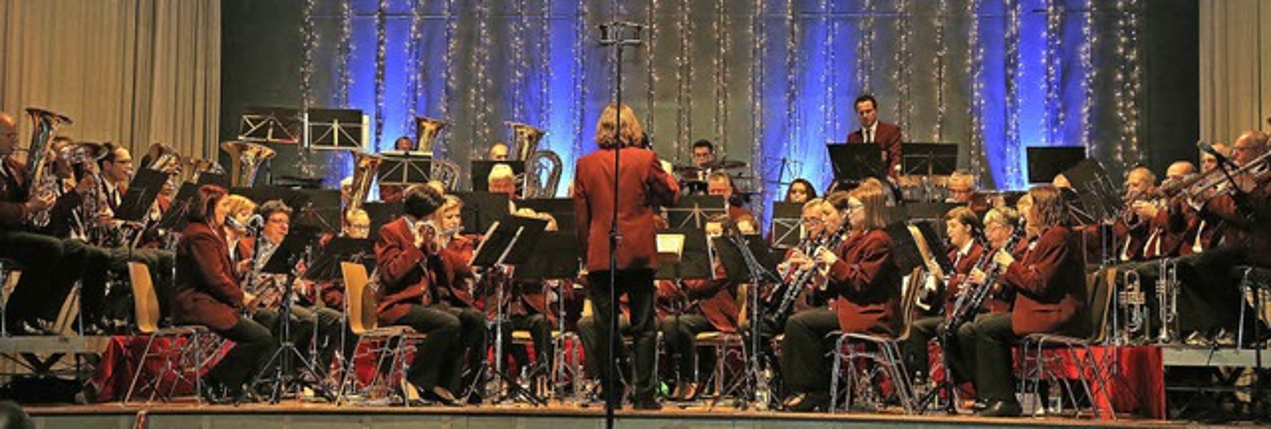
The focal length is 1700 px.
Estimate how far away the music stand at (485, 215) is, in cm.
1079.7
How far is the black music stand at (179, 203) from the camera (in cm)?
1032.0
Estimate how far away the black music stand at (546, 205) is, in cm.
1068.0
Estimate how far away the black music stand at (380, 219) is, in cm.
1114.8
